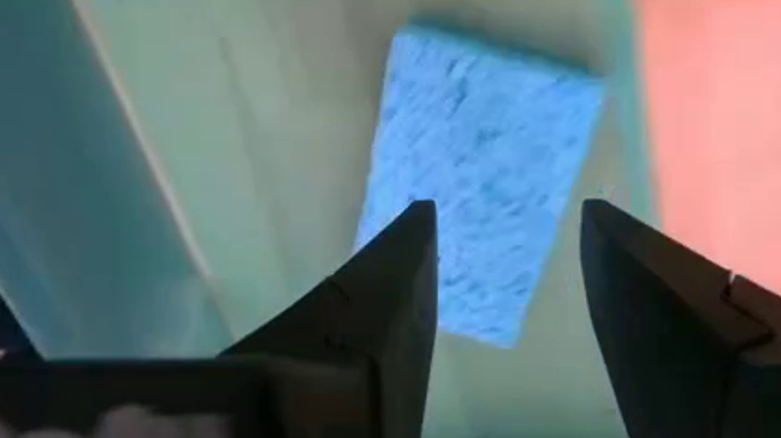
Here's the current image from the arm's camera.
Does the extended centerline of the gripper come within 0.05 m of the blue sponge at pixel <483, 179>?
A: No
B: Yes
B: Yes
fingertips to the blue sponge at pixel <483, 179>, forward component along the gripper's axis only?
A: 0.038 m
B: 0.074 m
B: 0.074 m
